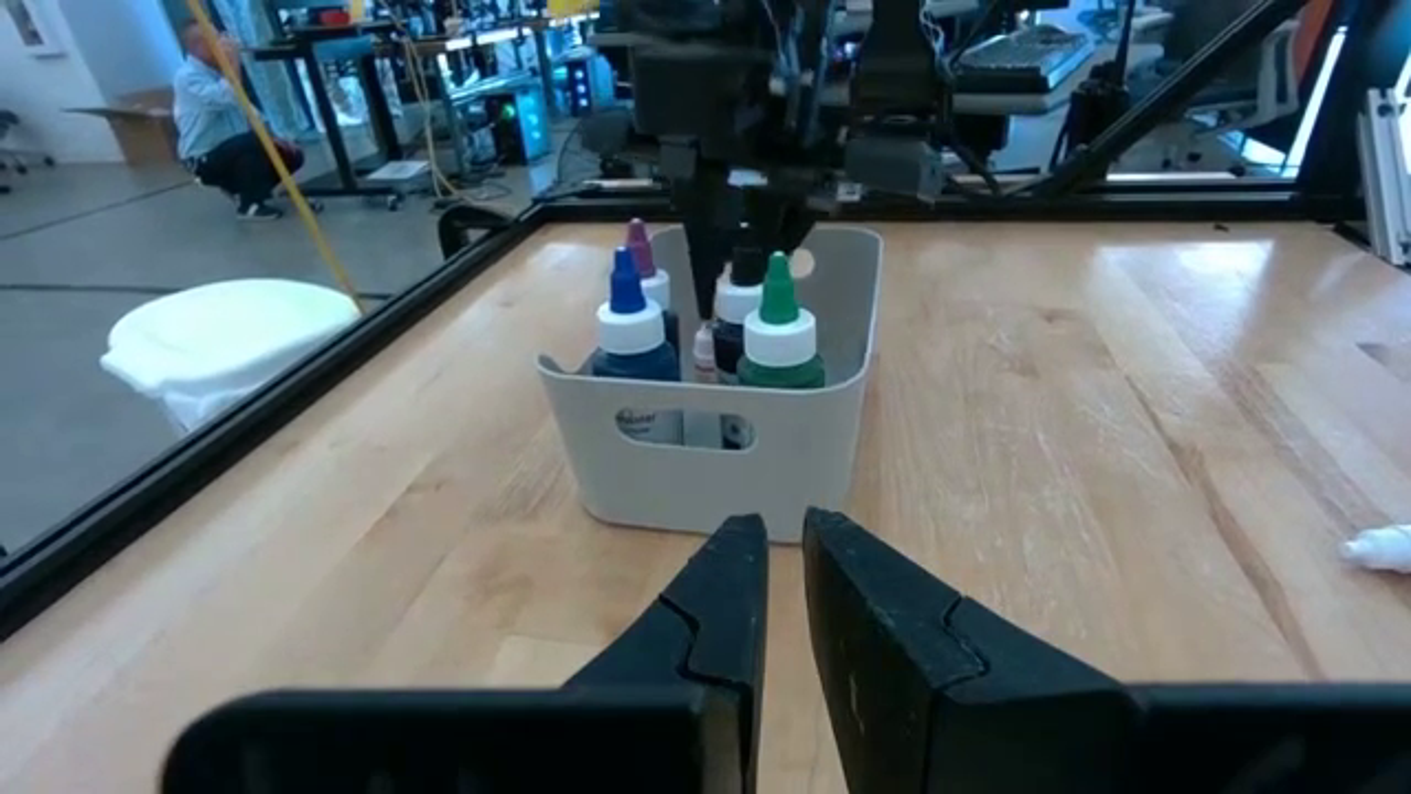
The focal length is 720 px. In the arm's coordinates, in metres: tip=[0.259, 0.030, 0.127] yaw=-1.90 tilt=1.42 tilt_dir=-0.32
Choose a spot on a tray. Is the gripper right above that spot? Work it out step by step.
Tray: pixel (706, 431)
Spot straight below the gripper: below the image
Error right in the image ≈ -0.017 m
Error up in the image ≈ 0.167 m
Image right, in the arm's axes = (cos(yaw), sin(yaw)) = (cos(-1.90), sin(-1.90)) = (-0.323, -0.946)
Image up, in the arm's axes = (-sin(yaw), cos(yaw)) = (0.946, -0.323)
Move = error right · image right + error up · image up = -0.017 · (-0.323, -0.946) + 0.167 · (0.946, -0.323) = (0.163, -0.038) m
New position = tip + move = (0.259, 0.030) + (0.163, -0.038) = (0.422, -0.008) m
Distance to move = √(0.163² + (-0.038)²) = 0.167 m
Lined up (within 0.02 m)? 0.167 ≥ 0.02, so no
